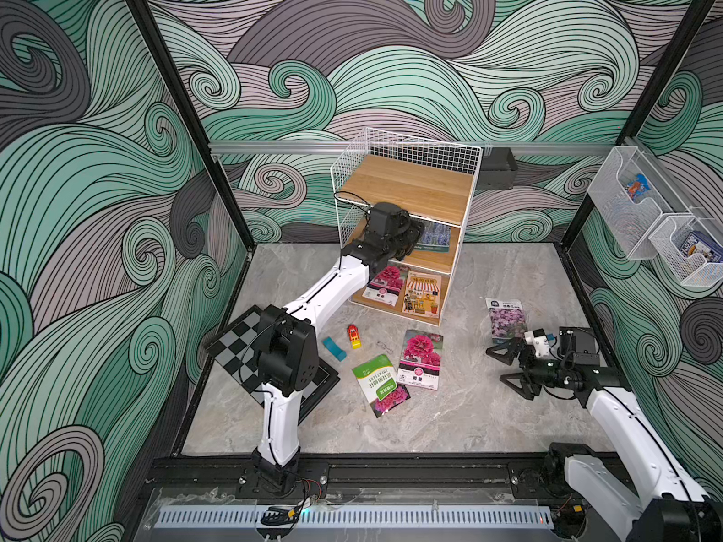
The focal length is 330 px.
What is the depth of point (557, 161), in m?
1.029
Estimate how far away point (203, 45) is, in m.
0.790
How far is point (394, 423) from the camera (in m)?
0.834
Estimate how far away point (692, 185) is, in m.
0.755
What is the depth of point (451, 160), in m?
0.818
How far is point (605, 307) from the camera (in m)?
1.063
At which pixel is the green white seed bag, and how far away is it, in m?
(377, 377), 0.905 m
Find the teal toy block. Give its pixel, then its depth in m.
(327, 341), 0.968 m
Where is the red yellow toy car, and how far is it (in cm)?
(353, 331), 97.7 cm
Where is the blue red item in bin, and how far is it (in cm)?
(638, 186), 84.6 cm
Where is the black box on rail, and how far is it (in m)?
(499, 169), 0.973 m
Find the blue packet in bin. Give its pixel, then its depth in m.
(693, 242), 0.688 m
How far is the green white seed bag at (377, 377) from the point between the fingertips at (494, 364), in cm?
31.1
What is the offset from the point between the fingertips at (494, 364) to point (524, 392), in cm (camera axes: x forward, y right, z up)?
-5.8, 5.1, -4.5
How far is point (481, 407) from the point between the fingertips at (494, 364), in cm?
14.0
